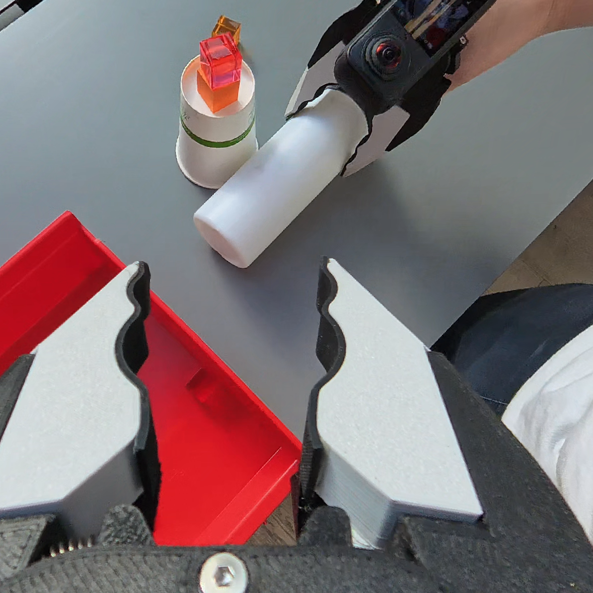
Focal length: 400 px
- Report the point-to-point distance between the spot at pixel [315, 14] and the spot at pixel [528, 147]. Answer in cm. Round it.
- Approx. 29cm.
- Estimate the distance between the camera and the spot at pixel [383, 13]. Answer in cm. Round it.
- Approx. 25cm.
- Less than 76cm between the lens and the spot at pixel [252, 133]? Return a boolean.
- True
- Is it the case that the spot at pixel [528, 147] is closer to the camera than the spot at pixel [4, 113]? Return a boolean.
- False
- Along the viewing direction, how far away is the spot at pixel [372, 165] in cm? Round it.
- Approx. 47cm.
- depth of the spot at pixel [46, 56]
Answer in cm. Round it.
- Approx. 41cm.
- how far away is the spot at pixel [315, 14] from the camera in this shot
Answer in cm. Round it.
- Approx. 48cm.
